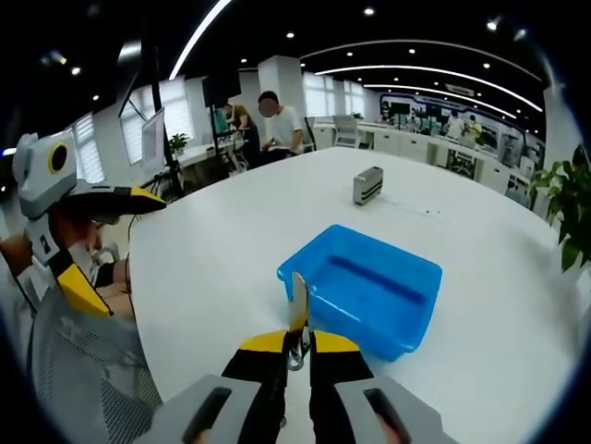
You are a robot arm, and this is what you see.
What's the depth of the container located at (365, 287) in this frame (centimeters)? Format: JSON Answer: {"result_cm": 24.6}
Is the distance from the camera to point (325, 139) greater than the distance to point (335, 388)? Format: JSON Answer: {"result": true}
I need the actual distance from point (294, 400) to the container located at (365, 287), not the on-screen one. Give it in centimeters. Format: JSON Answer: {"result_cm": 16.8}
Point (165, 93) — depth (centimeters)? Format: JSON Answer: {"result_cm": 250.3}
How far does the camera sit from point (220, 301) (centimeters)? Format: JSON Answer: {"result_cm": 24.8}
So how far away from us is point (272, 314) in this picture (centimeters)? Format: JSON Answer: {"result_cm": 22.8}
In this image, is point (439, 189) over 100 centimetres away from the camera? Format: JSON Answer: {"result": false}
Length of the straight line joining point (335, 388) and point (325, 139) (centimeters)? Format: JSON Answer: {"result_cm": 313.5}
